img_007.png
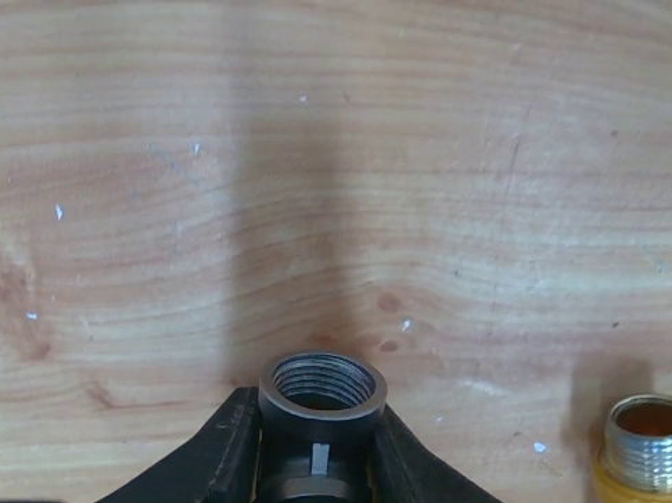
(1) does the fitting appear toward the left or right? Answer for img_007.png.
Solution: right
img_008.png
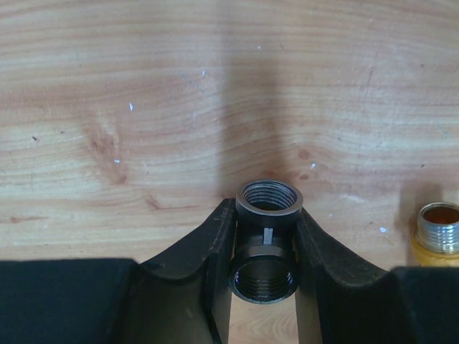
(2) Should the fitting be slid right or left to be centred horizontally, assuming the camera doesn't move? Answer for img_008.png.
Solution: left
